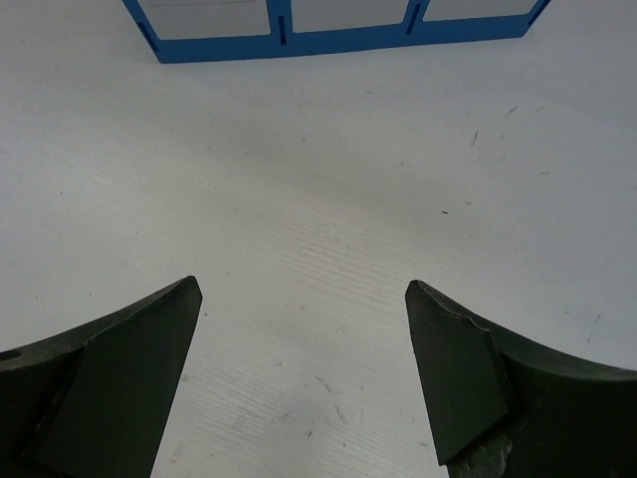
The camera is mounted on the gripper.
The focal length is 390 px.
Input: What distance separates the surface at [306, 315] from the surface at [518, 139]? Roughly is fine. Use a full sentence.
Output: A string stretched from the surface at [306, 315] to the surface at [518, 139] would measure 0.23m.
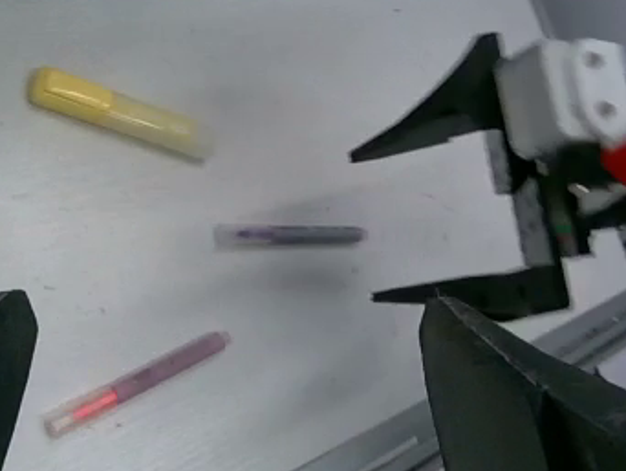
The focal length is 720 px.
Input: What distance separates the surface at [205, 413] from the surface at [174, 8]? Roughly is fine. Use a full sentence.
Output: A string stretched from the surface at [205, 413] to the surface at [174, 8] would measure 0.27m.
